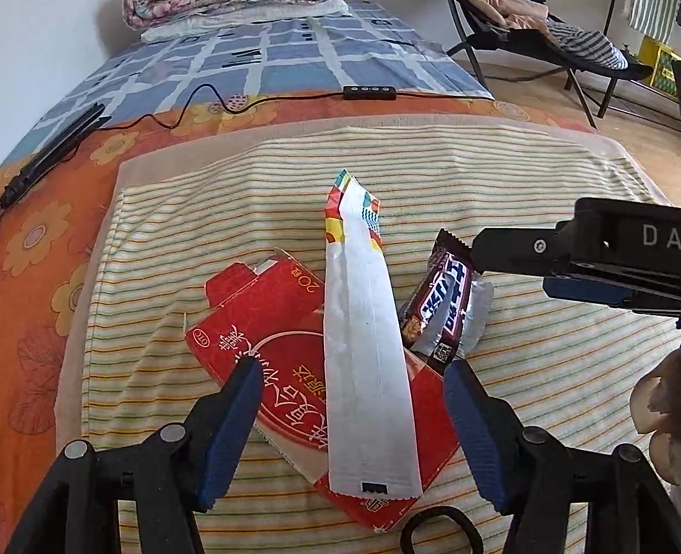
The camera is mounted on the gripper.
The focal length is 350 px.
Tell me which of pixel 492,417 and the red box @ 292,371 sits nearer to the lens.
Pixel 492,417.
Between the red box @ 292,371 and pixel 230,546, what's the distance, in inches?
That's roughly 3.7 inches.
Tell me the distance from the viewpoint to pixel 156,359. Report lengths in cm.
Roughly 18.2 centimeters.
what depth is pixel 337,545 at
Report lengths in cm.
Pixel 337,545 sits about 12.7 centimeters away.
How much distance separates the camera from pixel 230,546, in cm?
It's about 12.3 centimeters away.
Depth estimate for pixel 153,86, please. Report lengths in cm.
53.5 centimeters.
